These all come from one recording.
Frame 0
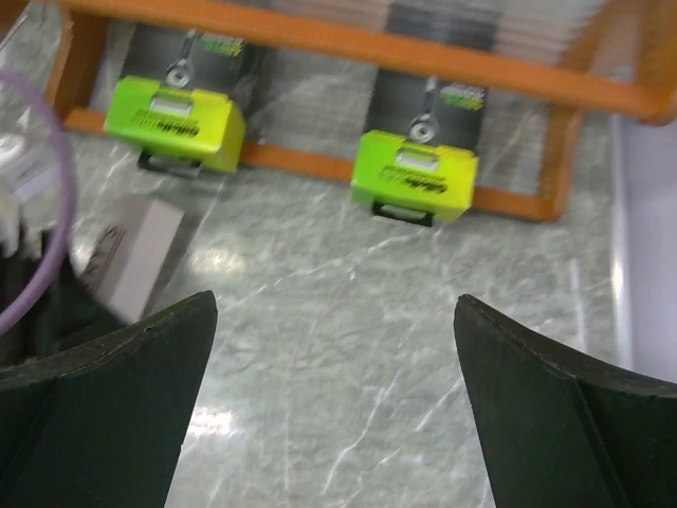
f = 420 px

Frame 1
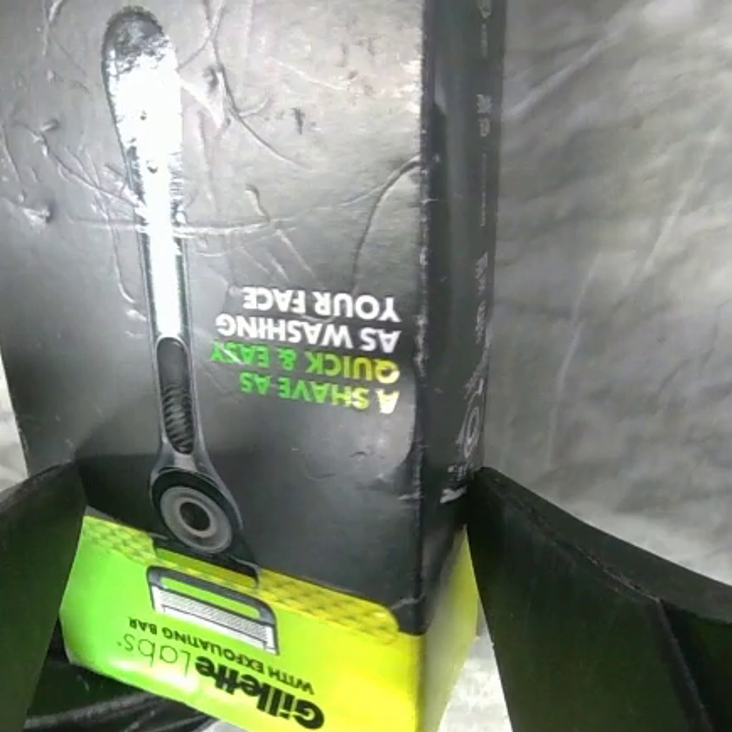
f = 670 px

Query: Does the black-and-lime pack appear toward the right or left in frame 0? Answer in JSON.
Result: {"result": "left"}
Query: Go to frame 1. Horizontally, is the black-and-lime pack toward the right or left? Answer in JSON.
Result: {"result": "left"}
